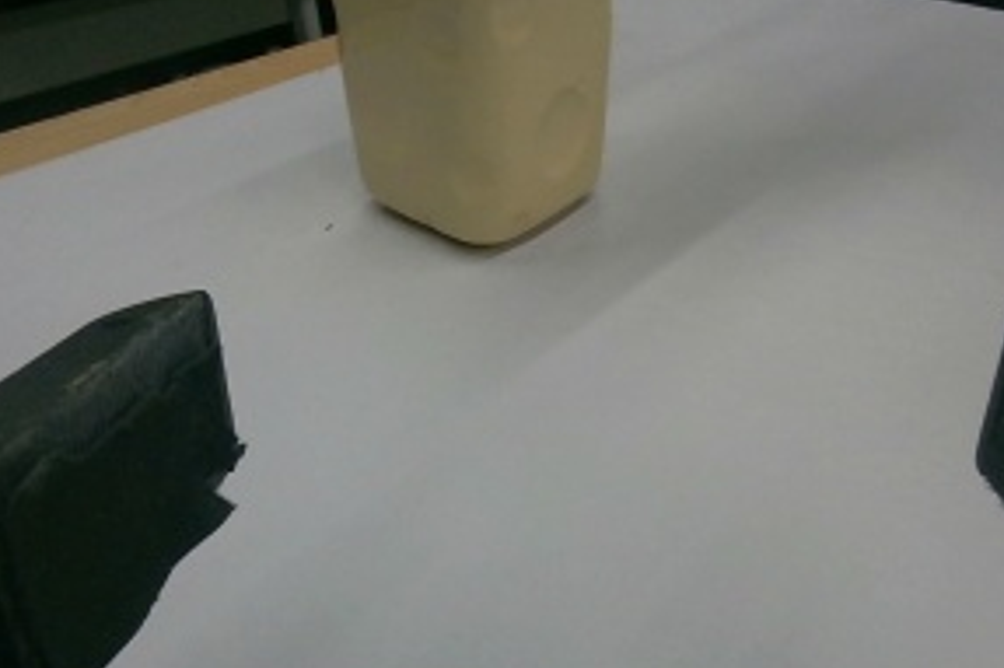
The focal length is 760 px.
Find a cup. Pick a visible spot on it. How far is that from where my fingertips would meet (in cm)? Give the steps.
Where the fingertips would meet: at (622, 393), depth ≈ 11.2 cm
Cup: at (474, 8), depth ≈ 22.8 cm
Forward = object depth - fingertip depth = 22.8 - 11.2 = 11.6 cm
Right of the fingertips ≈ -3.3 cm
Down from the fingertips ≈ -10.9 cm
Total distance = sqrt(forward^2 + right^2 + down^2) = sqrt(11.6^2 + (-3.3)^2 + (-10.9)^2) = 16.3 cm
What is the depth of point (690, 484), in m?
0.21
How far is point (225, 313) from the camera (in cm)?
26.2
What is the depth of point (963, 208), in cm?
32.7
